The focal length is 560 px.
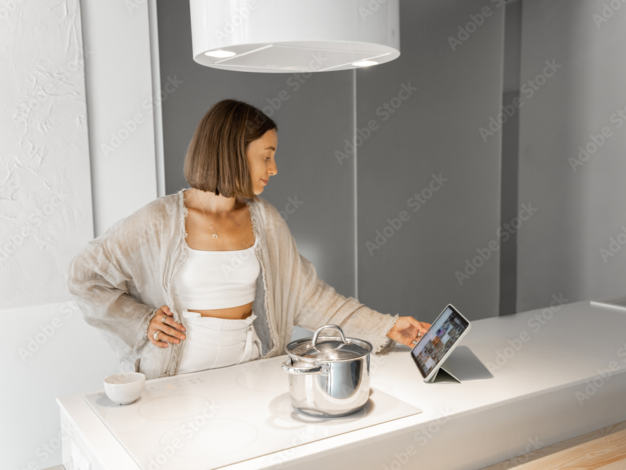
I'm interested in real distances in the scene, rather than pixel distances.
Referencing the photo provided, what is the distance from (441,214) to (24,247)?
2.51 m

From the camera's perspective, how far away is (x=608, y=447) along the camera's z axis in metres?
1.29

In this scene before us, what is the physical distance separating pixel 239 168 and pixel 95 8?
1.16 m

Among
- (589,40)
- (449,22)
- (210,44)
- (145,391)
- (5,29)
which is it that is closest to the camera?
(210,44)

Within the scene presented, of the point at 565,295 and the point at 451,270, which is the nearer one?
the point at 565,295

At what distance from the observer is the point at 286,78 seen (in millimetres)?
3264

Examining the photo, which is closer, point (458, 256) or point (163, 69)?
point (163, 69)

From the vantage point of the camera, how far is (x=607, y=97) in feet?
8.87

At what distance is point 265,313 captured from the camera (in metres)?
1.77

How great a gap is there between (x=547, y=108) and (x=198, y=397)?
2593mm

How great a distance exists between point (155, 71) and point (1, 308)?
1.14 meters

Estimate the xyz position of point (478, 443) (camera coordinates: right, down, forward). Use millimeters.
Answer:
(351, 442, 1186)

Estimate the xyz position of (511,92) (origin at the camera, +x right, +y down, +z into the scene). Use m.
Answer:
(1.19, -0.85, 3.35)

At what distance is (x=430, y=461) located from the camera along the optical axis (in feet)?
3.69

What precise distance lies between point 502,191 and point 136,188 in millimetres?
2254

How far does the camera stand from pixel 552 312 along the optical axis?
1.97 metres

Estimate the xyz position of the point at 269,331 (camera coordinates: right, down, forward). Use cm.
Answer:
(-14, 30, 178)

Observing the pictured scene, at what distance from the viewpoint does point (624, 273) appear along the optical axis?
267cm

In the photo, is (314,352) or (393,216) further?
(393,216)

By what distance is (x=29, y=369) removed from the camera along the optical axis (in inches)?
90.3

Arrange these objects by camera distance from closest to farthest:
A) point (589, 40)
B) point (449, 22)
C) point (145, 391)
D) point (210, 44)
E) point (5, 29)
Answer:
point (210, 44)
point (145, 391)
point (5, 29)
point (589, 40)
point (449, 22)

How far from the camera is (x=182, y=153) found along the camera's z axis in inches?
114

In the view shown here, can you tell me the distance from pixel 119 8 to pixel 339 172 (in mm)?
1664
